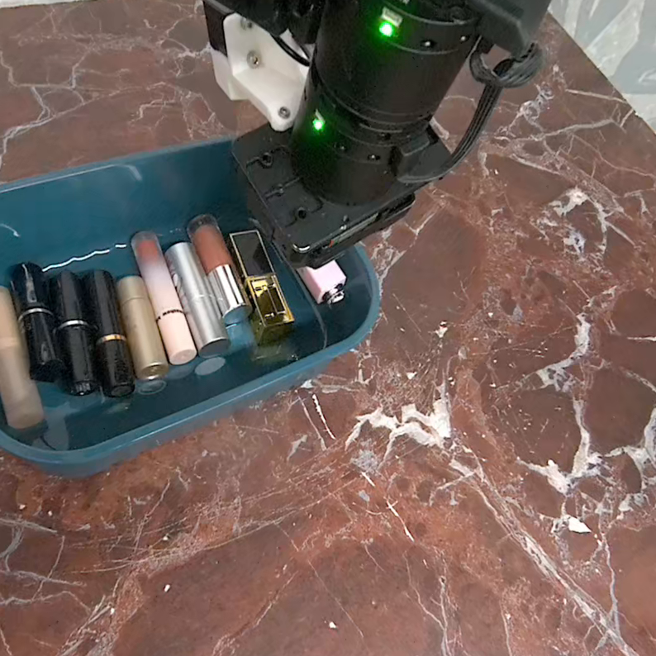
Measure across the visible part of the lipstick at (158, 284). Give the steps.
True size ≈ 9.4 cm
Edges: (141, 232), (184, 362)
Size in pixels = √((184 − 141)² + (362 − 232)²) = 137 px
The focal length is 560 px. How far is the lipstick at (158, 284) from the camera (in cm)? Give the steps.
Depth = focal length × true size ÷ size in pixels = 560 × 9.4 ÷ 137 = 38.4 cm
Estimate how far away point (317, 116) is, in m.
0.239
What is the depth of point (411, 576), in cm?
34.7
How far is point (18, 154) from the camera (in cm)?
41.4
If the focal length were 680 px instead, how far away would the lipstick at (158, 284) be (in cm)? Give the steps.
Depth = focal length × true size ÷ size in pixels = 680 × 9.4 ÷ 137 = 46.7 cm
